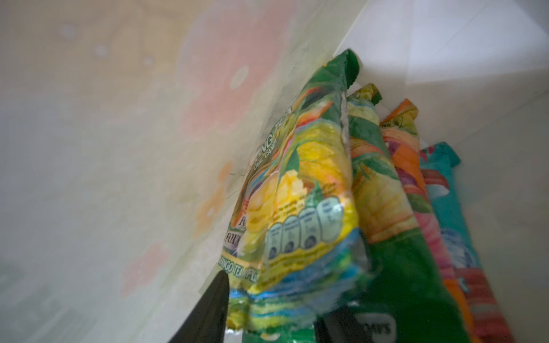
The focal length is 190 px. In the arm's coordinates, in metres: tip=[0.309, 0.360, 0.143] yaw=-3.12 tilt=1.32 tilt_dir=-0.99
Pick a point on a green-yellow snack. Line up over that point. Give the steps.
Green-yellow snack: pixel (303, 193)
Going straight down, the gripper lands at: (271, 280)
Gap right in the picture ≈ 0.036 m
Gap up in the picture ≈ 0.029 m
Picture right, in the arm's axes = (cos(yaw), sin(yaw)) = (cos(-3.12), sin(-3.12)) = (-1.000, -0.022)
Picture up, in the arm's axes = (-sin(yaw), cos(yaw)) = (0.022, -1.000)
Move = gap right × picture right + gap up × picture up = 0.036 × (-1.000, -0.022) + 0.029 × (0.022, -1.000) = (-0.035, -0.030) m
Goal = tip + move = (0.309, 0.360) + (-0.035, -0.030) = (0.274, 0.330) m
Distance to move = √((-0.035)² + (-0.030)²) = 0.046 m
Lined up to begin with (within 0.02 m)? 0.046 ≥ 0.02, so no
